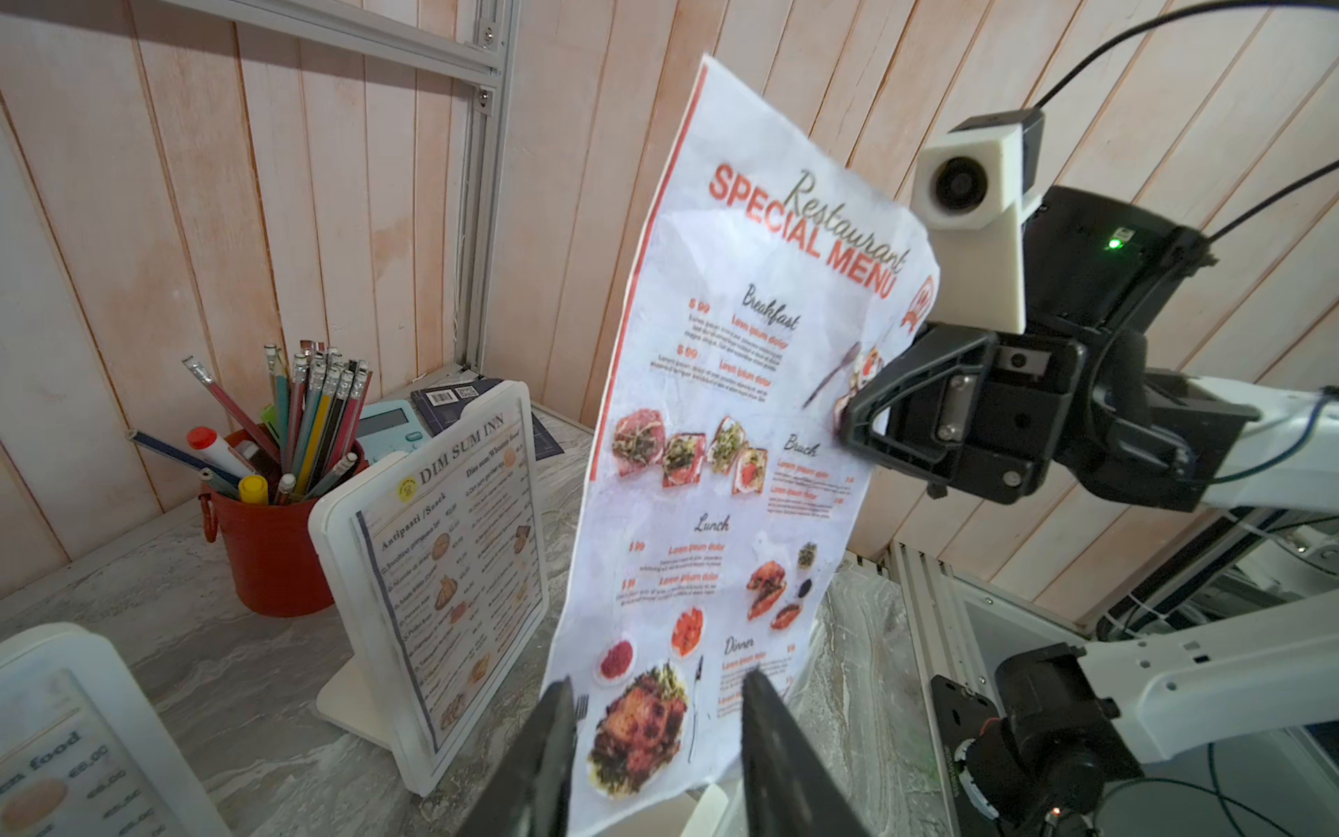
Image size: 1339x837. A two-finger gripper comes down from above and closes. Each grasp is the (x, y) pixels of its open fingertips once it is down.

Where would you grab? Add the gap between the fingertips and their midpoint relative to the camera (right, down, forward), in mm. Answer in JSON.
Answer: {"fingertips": [[436, 428], [546, 474]], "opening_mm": 81, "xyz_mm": [-112, 14, 315]}

